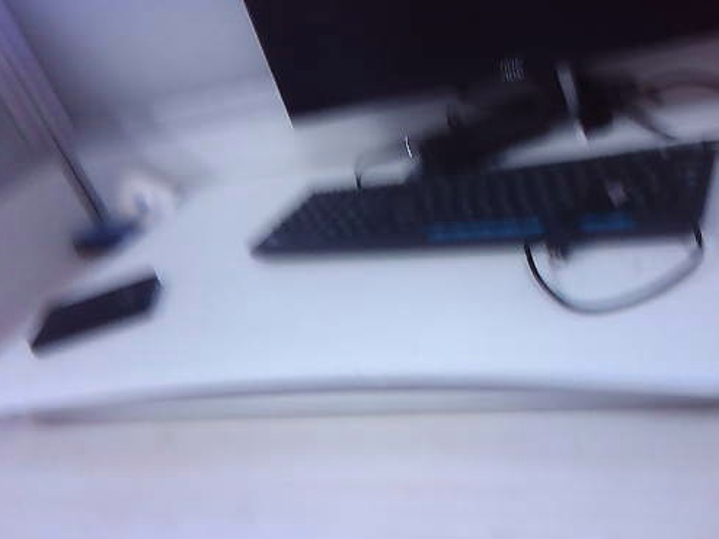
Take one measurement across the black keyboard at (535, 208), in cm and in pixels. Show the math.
Physical size: about 42.9 cm
Edges: (259, 245), (707, 186)
Size in the image = sqrt((707 - 259)^2 + (245 - 186)^2) = 452 px
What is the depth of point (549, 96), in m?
0.755
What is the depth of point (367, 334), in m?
0.522
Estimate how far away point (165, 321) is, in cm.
63.8
